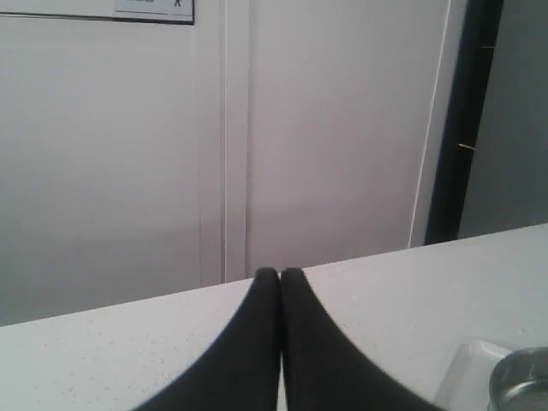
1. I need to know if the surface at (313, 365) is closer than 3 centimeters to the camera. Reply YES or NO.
NO
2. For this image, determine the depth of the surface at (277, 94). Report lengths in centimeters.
It's about 101 centimeters away.
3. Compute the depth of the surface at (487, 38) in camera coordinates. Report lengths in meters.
Close to 1.13 meters.
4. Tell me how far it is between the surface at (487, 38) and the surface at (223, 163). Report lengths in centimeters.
It's about 77 centimeters.
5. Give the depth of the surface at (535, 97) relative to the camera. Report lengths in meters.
That's 1.00 meters.
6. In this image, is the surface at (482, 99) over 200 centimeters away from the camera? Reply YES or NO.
NO
